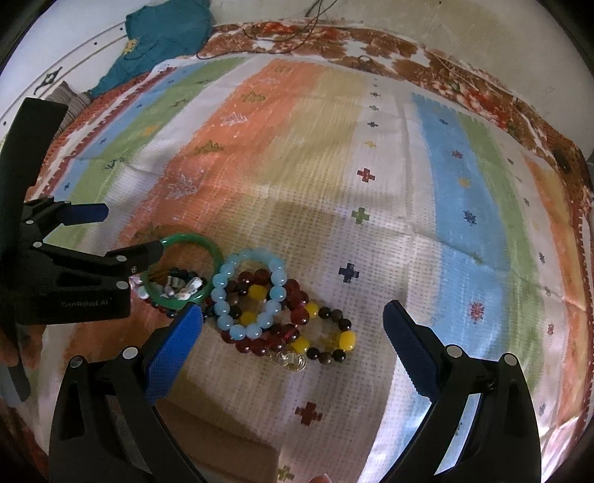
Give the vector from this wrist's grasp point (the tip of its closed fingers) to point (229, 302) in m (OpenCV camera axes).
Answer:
(-0.051, 0.007, 0.030)

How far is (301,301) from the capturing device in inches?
6.16

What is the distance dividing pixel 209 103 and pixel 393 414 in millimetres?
453

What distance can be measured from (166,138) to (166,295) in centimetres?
23.1

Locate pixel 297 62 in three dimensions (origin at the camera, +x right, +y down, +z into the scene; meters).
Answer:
(0.002, -0.405, 0.394)

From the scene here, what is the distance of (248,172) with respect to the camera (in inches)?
9.05

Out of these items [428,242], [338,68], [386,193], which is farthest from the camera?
[338,68]

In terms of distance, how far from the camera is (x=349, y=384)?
140 millimetres

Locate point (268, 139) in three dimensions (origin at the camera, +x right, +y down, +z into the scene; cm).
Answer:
(-3.4, -12.6, 25.8)

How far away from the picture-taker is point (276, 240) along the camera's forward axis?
0.196 m

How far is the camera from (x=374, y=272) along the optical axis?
0.591 feet

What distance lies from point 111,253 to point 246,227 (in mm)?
120

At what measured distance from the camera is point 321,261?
185 millimetres

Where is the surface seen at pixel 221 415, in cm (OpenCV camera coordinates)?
(-5.7, 13.0, 12.9)

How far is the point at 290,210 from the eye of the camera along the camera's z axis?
208 millimetres

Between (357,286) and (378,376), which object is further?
(357,286)

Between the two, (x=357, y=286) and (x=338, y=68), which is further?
(x=338, y=68)

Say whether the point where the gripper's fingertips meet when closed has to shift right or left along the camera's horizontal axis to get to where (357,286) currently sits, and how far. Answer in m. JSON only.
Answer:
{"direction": "right", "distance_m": 0.047}

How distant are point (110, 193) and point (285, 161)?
22.8 centimetres

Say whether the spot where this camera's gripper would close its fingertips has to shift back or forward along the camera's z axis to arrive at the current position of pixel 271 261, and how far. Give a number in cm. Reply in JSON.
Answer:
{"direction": "forward", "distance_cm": 4.2}

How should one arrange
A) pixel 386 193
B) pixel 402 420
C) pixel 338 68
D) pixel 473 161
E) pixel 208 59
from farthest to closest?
pixel 208 59 > pixel 338 68 > pixel 473 161 > pixel 386 193 > pixel 402 420

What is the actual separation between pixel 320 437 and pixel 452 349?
124 millimetres

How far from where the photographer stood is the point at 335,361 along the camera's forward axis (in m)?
0.150

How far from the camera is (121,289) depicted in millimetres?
89

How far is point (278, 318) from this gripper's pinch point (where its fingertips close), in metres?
0.045

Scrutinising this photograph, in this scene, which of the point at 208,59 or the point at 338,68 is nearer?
the point at 338,68

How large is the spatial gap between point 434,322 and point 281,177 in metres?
0.200
